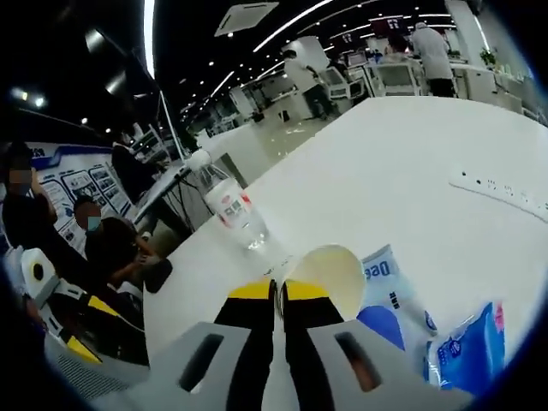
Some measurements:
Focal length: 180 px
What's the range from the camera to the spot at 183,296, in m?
0.274m
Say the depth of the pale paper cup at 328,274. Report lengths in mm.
110mm
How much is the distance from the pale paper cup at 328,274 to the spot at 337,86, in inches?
114.6in
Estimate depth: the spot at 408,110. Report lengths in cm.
44.3cm
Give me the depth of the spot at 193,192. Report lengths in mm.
1635mm
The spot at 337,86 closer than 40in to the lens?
no
